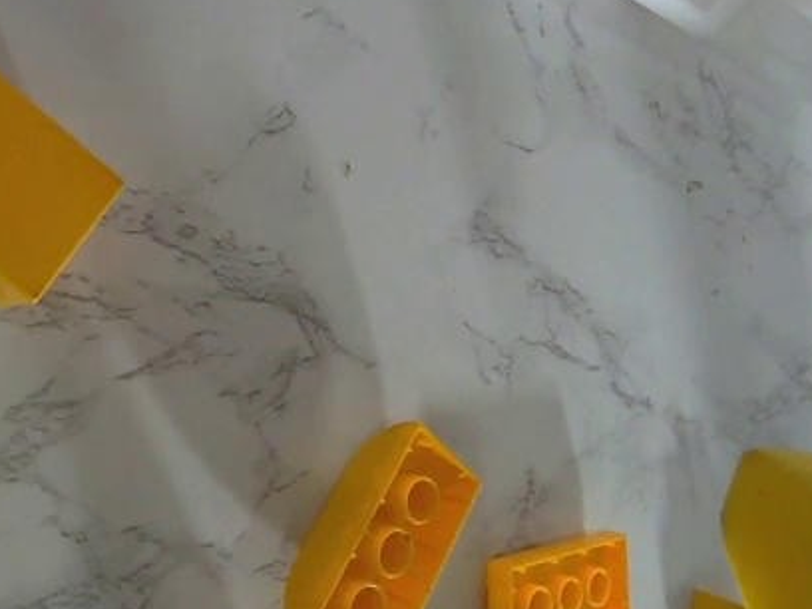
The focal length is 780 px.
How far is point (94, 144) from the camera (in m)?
0.193
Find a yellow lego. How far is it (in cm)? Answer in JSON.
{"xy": [371, 562], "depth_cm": 20.4}
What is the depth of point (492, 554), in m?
0.259
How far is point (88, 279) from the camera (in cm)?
18.9
